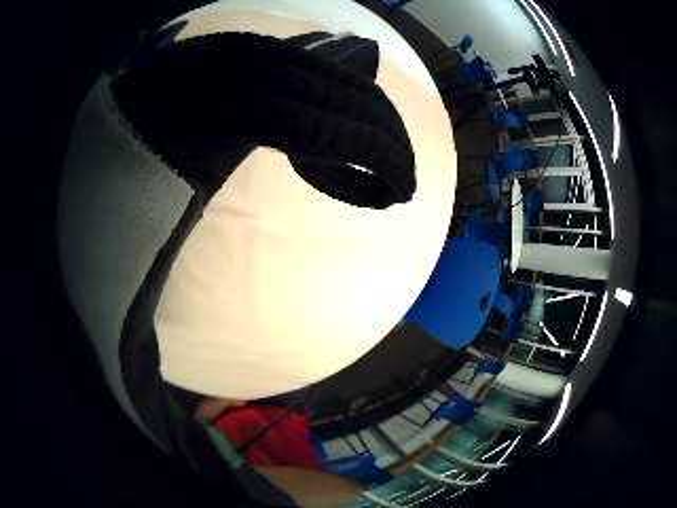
the surface at <259, 240> distance to camera ... 0.188 m
nearer to lens (the surface at <318, 227> / the surface at <462, 293>) ... The surface at <318, 227>
the surface at <254, 225> depth (from camera) ... 0.184 m
the surface at <369, 221>–the surface at <202, 288> distance ... 0.265 m
